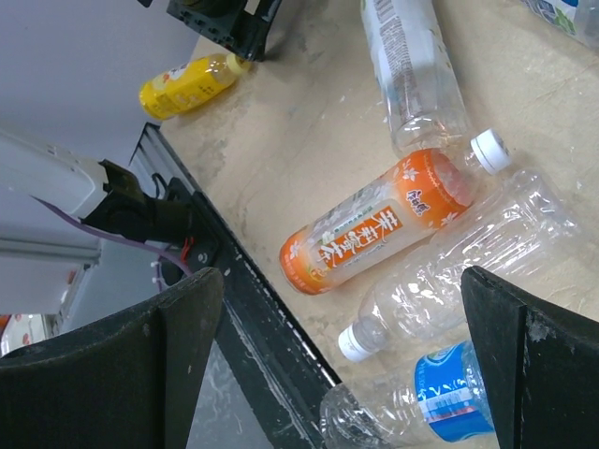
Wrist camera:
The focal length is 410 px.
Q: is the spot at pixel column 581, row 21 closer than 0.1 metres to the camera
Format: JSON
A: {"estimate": false}
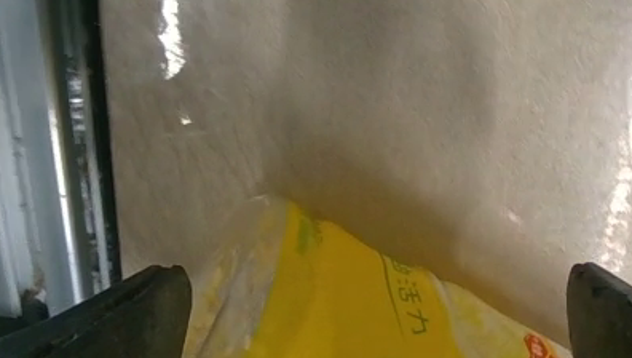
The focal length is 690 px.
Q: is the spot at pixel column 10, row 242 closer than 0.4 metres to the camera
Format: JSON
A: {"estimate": true}
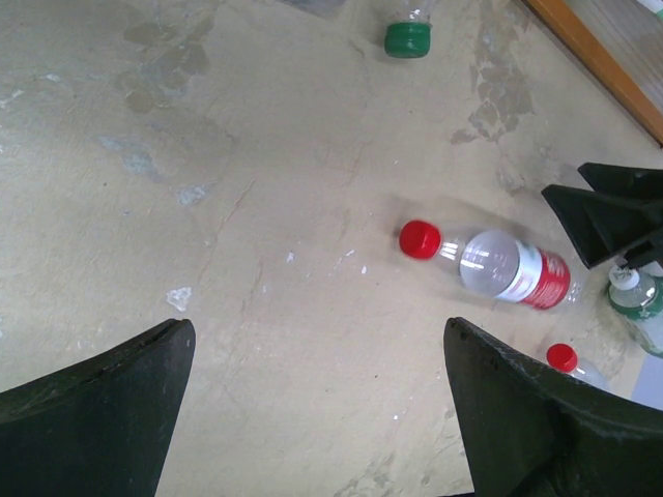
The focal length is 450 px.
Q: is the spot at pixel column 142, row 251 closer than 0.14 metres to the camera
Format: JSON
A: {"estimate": false}
